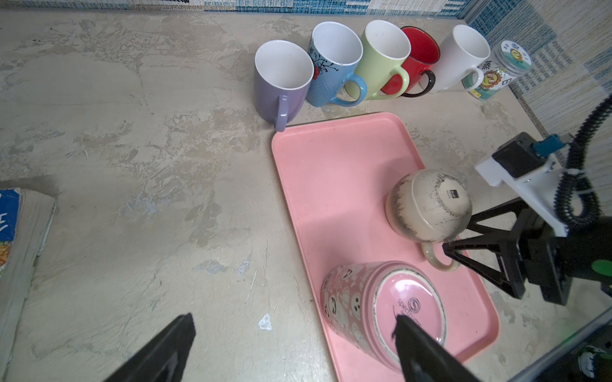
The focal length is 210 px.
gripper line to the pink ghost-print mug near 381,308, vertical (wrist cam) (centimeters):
down 8.7
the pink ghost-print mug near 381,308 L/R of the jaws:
right
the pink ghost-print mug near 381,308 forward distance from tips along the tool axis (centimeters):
6.0
